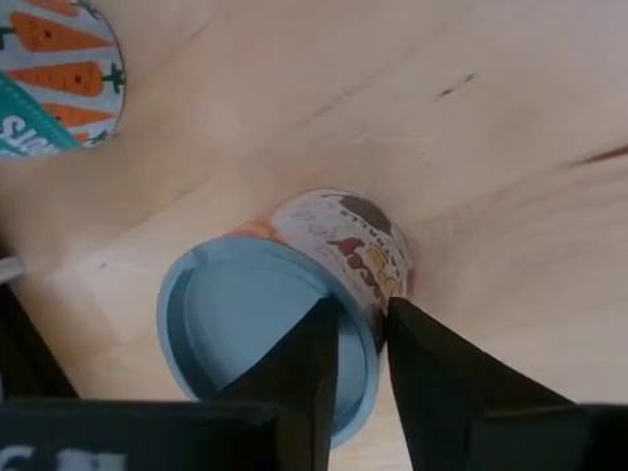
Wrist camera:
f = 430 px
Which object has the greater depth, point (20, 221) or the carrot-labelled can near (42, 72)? point (20, 221)
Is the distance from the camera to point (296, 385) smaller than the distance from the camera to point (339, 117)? yes
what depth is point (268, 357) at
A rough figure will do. about 7 cm
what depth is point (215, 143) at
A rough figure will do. about 17 cm
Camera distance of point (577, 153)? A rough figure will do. about 13 cm
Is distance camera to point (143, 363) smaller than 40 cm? yes
